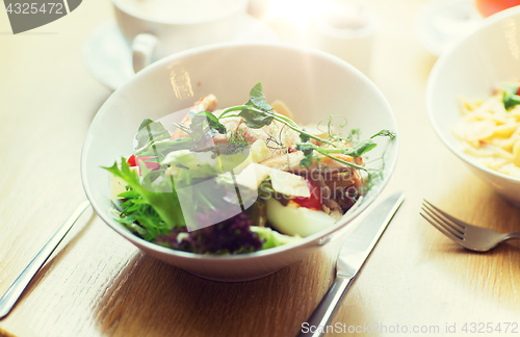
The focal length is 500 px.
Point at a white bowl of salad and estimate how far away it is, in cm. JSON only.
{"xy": [237, 156], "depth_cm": 30.0}
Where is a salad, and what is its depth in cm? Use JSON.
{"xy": [239, 178], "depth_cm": 28.2}
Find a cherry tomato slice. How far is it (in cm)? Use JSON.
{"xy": [148, 163], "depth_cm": 31.2}
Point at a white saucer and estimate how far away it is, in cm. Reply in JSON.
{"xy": [119, 53], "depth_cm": 49.0}
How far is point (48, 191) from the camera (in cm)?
37.2
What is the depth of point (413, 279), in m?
0.322
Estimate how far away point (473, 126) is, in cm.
40.0
